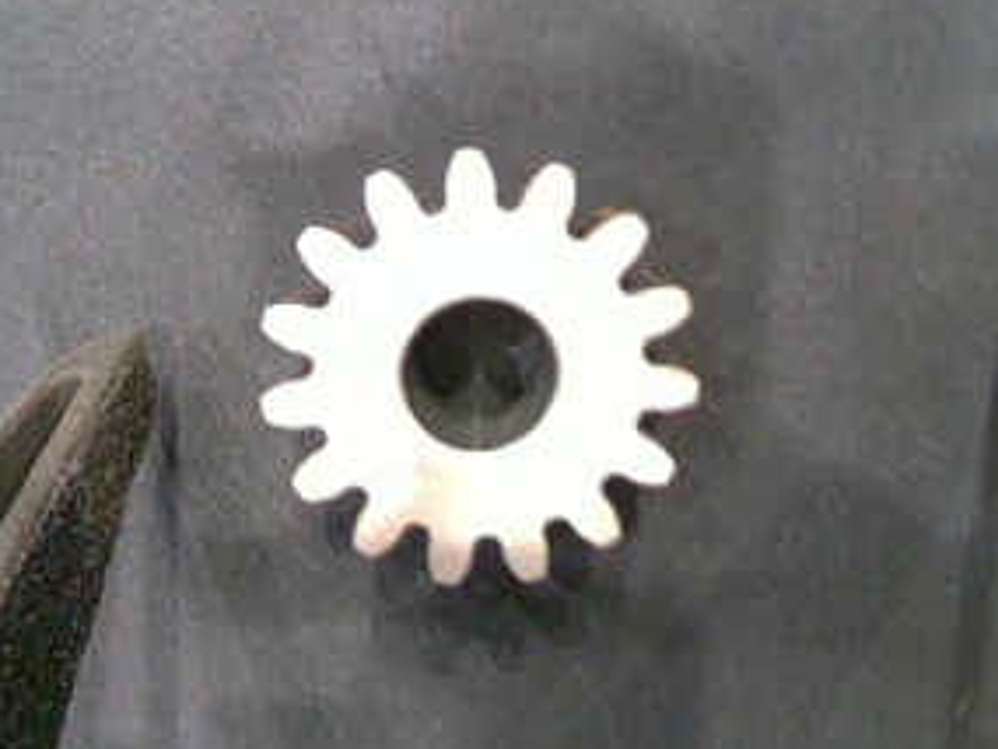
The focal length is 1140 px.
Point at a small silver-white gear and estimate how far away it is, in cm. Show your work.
Position in the image: (474, 257)
Edge pixels: (481, 155), (481, 537)
Size in pixels = 537 - 155 = 382 px
Real size ≈ 3.7 cm
Distance = focal length × real size / size in pixels = 1140 × 3.7 / 382 = 11.0 cm
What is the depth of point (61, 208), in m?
0.132
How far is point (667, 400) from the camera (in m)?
0.112
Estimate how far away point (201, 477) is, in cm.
13.8
